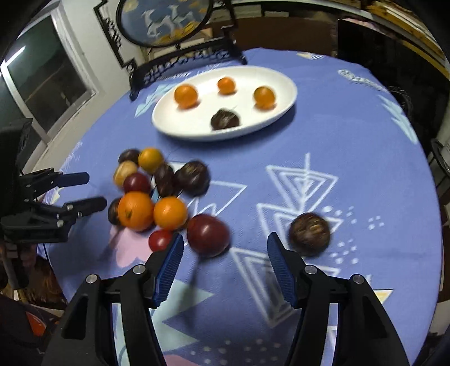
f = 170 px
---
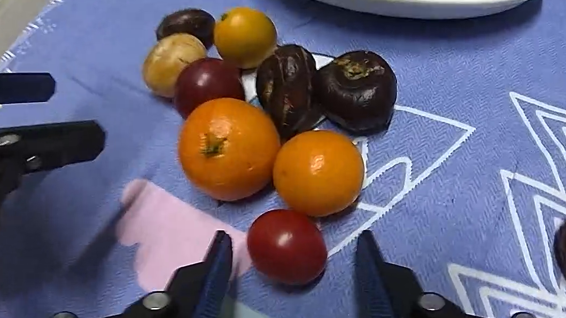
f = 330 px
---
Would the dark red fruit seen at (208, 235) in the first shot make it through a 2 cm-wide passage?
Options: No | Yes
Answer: No
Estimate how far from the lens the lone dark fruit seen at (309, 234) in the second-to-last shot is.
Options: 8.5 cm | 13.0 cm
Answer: 13.0 cm
